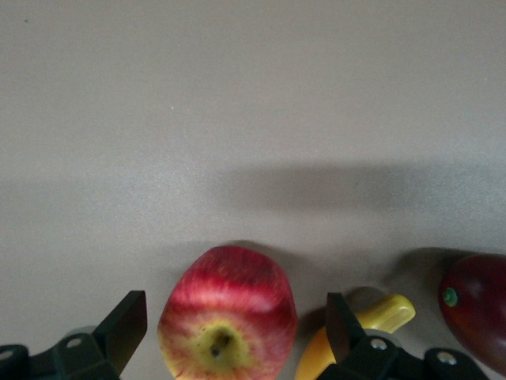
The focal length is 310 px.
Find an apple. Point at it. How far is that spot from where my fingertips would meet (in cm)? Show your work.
Where the fingertips would meet: pixel (236, 309), depth ≈ 16.4 cm
Apple: pixel (227, 324), depth ≈ 14.2 cm
Forward = object depth − fingertip depth = 14.2 − 16.4 = -2.2 cm
Right of the fingertips ≈ -0.3 cm
Down from the fingertips ≈ -0.1 cm
Distance = √(forward² + right² + down²) = √((-2.2)² + (-0.3)² + (-0.1)²) = 2.2 cm
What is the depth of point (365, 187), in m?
0.194
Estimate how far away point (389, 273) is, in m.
0.194
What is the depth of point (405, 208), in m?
0.192
